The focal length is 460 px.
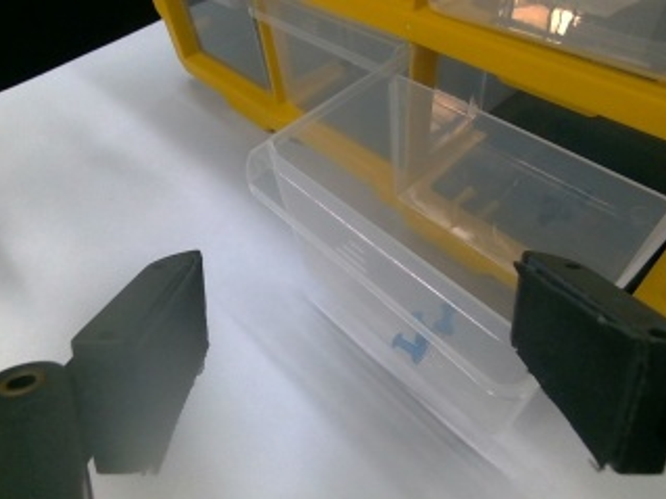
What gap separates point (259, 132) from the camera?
337 mm

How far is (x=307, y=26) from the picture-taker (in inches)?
9.05

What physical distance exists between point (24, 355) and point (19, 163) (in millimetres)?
181

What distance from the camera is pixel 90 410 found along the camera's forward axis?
65 mm

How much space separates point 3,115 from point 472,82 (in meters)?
0.406

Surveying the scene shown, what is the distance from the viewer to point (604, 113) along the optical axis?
0.144 metres

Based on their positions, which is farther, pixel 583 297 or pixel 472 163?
pixel 472 163

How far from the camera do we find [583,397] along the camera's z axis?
0.076m

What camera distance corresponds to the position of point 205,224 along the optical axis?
11.17 inches

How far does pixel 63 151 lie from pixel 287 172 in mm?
283

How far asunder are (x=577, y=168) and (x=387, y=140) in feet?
0.282

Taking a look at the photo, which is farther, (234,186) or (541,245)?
(234,186)

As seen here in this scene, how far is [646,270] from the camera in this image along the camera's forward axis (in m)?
0.163

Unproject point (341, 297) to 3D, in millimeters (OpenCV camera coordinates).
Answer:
(4, 23, 223)

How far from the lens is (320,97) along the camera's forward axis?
0.279 meters

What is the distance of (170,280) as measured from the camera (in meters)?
0.082

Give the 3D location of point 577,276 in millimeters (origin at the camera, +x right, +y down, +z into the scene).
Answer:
(44, 5, 82)

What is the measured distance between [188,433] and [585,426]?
0.573ft

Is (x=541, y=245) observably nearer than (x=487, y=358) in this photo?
No

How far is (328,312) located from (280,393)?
48mm

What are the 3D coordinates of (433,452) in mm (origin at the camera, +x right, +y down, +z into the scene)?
(41, 84, 188)

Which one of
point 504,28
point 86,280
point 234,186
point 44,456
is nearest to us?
point 44,456

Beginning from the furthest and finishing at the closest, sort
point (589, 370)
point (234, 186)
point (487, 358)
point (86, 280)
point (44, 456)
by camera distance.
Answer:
point (234, 186), point (86, 280), point (487, 358), point (589, 370), point (44, 456)
